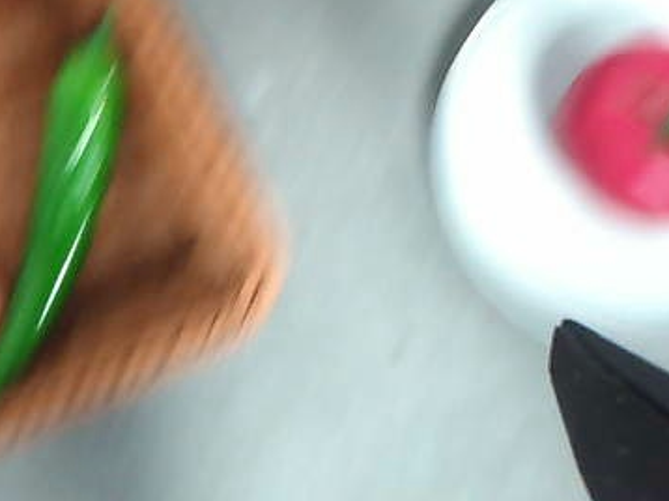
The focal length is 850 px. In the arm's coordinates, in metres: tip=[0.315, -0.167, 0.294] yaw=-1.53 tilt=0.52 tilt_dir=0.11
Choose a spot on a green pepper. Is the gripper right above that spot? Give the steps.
Green pepper: at (85, 114)
Spot straight below the gripper: (266, 307)
Error right in the image ≈ -0.075 m
Error up in the image ≈ 0.079 m
Image right, in the arm's axes = (cos(yaw), sin(yaw)) = (cos(-1.53), sin(-1.53)) = (0.041, -0.999)
Image up, in the arm's axes = (-sin(yaw), cos(yaw)) = (0.999, 0.041)
Move = error right × image right + error up × image up = -0.075 × (0.041, -0.999) + 0.079 × (0.999, 0.041) = (0.076, 0.078) m
Target = tip + move = (0.315, -0.167) + (0.076, 0.078) = (0.391, -0.089) m
Length of the move = √(0.076² + 0.078²) = 0.109 m
Lined up (within 0.02 m)? 0.109 ≥ 0.02, so no
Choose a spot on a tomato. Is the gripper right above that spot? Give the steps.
Tomato: at (653, 124)
Spot straight below the gripper: (266, 307)
Error right in the image ≈ 0.154 m
Error up in the image ≈ 0.072 m
Image right, in the arm's axes = (cos(yaw), sin(yaw)) = (cos(-1.53), sin(-1.53)) = (0.041, -0.999)
Image up, in the arm's axes = (-sin(yaw), cos(yaw)) = (0.999, 0.041)
Move = error right × image right + error up × image up = 0.154 × (0.041, -0.999) + 0.072 × (0.999, 0.041) = (0.078, -0.151) m
Target = tip + move = (0.315, -0.167) + (0.078, -0.151) = (0.393, -0.318) m
Length of the move = √(0.078² + (-0.151)²) = 0.170 m
Lined up (within 0.02 m)? 0.170 ≥ 0.02, so no
